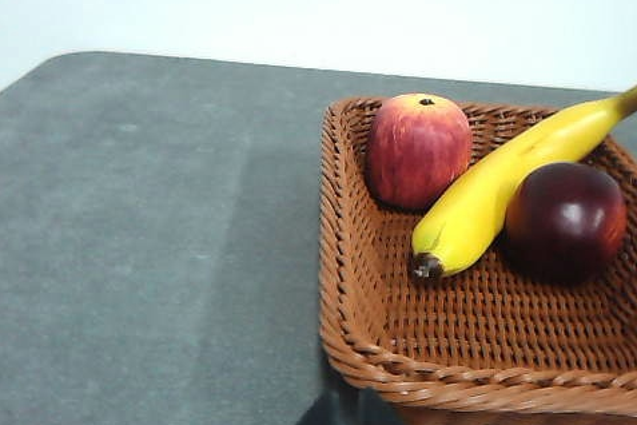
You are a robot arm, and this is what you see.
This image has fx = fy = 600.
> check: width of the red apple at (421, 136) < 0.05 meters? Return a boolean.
False
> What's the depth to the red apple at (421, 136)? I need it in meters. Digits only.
0.370
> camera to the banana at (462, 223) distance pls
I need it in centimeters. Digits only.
33.1
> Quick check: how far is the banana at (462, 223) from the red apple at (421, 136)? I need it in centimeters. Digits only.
7.0
